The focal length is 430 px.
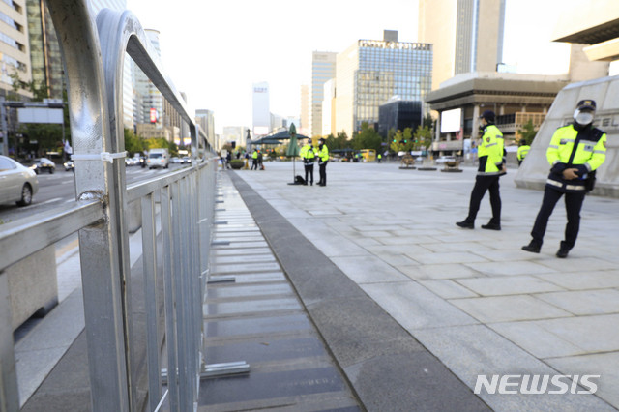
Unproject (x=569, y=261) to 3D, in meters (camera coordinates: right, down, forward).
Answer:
(3.06, 0.66, 5.02)

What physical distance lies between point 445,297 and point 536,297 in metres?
0.81

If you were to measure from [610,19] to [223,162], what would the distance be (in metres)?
35.7

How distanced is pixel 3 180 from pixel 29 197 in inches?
148

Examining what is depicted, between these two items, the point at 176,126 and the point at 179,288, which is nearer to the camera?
the point at 179,288

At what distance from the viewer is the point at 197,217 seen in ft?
10.6

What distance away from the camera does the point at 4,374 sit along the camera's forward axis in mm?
564

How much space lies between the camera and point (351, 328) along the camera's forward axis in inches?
121

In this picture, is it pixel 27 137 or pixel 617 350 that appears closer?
pixel 617 350

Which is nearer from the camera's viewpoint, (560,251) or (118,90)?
(118,90)

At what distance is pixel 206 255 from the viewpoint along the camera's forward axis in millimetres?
4027

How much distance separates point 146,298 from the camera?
4.49 feet

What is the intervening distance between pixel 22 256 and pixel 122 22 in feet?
2.21

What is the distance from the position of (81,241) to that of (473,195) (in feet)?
22.7

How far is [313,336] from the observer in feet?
10.3

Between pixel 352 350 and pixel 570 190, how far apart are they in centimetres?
382

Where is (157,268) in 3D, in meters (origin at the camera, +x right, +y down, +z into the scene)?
(-0.54, 0.22, 1.51)

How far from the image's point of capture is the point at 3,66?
5134 centimetres

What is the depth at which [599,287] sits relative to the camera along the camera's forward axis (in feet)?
13.2

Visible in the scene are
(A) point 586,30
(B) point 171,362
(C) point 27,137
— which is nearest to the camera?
(B) point 171,362

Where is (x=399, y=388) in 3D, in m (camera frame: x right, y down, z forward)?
(0.49, 0.99, 2.30)

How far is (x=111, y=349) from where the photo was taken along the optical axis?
3.11ft

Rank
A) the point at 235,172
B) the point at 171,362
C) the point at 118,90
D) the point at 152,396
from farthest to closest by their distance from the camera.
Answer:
the point at 235,172
the point at 171,362
the point at 152,396
the point at 118,90
